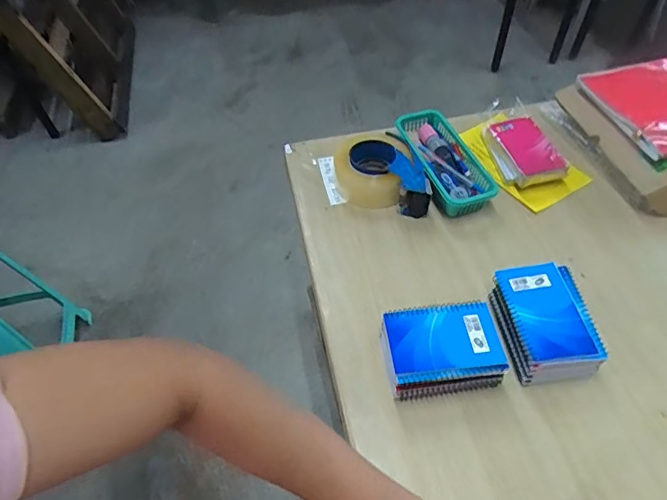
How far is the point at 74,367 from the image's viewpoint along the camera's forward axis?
0.260 metres

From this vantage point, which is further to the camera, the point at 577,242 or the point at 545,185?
the point at 545,185

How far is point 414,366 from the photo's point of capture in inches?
21.33

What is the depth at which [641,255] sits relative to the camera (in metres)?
0.709

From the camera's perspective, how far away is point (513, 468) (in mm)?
521

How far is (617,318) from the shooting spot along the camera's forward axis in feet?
2.113

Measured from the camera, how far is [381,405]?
568 millimetres

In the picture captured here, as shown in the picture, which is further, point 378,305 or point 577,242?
point 577,242

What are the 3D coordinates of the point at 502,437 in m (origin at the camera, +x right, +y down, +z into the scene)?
(0.193, 0.215, 0.540)

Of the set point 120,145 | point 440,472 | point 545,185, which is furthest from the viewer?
point 120,145

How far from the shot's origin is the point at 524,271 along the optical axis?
626 millimetres

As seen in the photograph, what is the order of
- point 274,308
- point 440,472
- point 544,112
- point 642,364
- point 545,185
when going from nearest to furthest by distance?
1. point 440,472
2. point 642,364
3. point 545,185
4. point 544,112
5. point 274,308

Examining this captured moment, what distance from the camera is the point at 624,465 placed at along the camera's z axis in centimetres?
53.2

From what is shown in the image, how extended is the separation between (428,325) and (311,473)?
0.270 m

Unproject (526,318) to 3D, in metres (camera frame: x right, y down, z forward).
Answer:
(0.239, 0.085, 0.584)

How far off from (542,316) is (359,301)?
0.777 ft

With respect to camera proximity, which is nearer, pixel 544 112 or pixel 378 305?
pixel 378 305

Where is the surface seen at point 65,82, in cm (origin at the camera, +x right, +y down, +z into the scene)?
(-124.7, -78.0, 218.9)

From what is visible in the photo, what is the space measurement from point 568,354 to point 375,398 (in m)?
0.232

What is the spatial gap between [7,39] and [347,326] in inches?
84.61

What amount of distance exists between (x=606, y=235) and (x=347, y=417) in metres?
0.497

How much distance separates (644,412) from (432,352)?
0.877ft

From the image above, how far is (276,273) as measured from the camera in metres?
1.922
